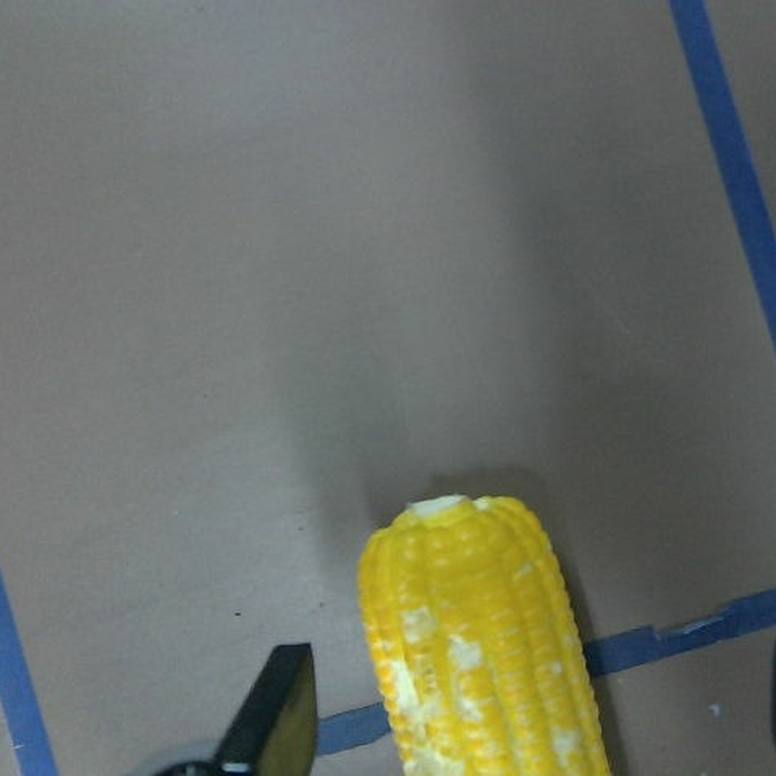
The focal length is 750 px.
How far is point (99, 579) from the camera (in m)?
0.183
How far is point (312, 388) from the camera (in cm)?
18.2
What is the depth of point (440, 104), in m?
0.179
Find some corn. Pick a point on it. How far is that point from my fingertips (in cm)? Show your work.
Where the fingertips would meet: pixel (537, 659), depth ≈ 16.0 cm
Corn: pixel (469, 626), depth ≈ 16.7 cm
Forward = object depth − fingertip depth = 16.7 − 16.0 = 0.7 cm
Right of the fingertips ≈ -1.5 cm
Down from the fingertips ≈ -0.5 cm
Straight-line distance = √(forward² + right² + down²) = √(0.7² + (-1.5)² + (-0.5)²) = 1.7 cm
